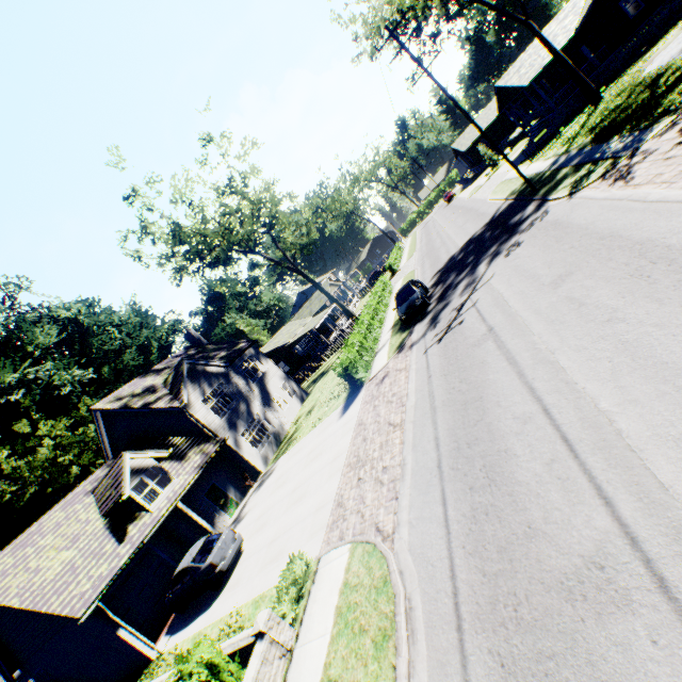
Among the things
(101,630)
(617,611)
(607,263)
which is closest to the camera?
(617,611)

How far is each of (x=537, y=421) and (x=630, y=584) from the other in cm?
316

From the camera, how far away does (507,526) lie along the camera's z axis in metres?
5.61

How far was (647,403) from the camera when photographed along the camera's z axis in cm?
525

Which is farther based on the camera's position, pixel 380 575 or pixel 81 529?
pixel 81 529

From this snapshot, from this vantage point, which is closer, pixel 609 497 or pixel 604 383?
pixel 609 497

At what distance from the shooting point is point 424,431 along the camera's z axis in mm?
9945

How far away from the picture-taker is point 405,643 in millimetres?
5488

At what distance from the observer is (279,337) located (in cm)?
4956

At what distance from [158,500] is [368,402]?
11.9m

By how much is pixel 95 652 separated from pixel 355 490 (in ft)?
48.1

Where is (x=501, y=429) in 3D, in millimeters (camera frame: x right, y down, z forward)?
(3481, 1932, 7402)

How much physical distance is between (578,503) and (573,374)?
2862mm

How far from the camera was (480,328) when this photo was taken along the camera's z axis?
1210 cm

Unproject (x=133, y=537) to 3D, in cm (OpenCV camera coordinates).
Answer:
(-949, 900, 1562)

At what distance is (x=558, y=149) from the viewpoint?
23.1 metres

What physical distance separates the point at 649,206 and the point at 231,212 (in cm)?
2827

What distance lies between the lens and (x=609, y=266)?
8648 mm

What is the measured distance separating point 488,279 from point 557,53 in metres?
20.5

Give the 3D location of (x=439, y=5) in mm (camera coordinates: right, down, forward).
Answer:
(6540, -22236, 22625)

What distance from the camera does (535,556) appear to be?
4926 millimetres

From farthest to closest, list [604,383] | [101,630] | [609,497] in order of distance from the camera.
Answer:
1. [101,630]
2. [604,383]
3. [609,497]

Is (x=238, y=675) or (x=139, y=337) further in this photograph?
(x=139, y=337)
